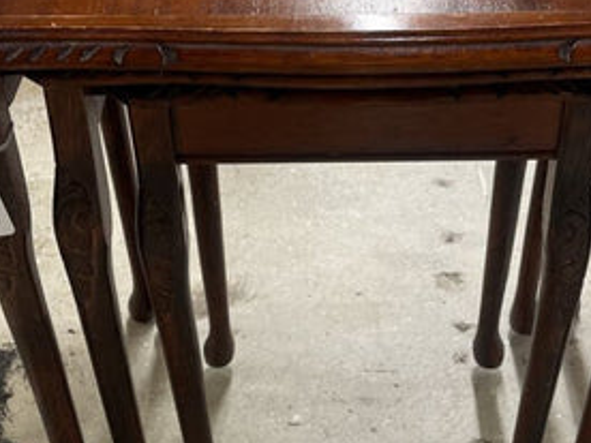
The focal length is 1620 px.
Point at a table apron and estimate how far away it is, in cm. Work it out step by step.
Pixel: (367, 125)
Edge pixels: (174, 129), (559, 125)
Apparent span = √((559 - 174)² + (129 - 125)²) = 385 px
True span ≈ 25.1 cm
Distance from the camera = focal length · true span / apparent span = 1620 · 25.1 / 385 = 105.6 cm
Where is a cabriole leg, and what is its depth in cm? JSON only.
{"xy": [33, 313], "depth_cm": 111.0}
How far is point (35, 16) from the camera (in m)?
0.968
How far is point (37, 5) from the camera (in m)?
0.977
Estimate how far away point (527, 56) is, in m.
0.957
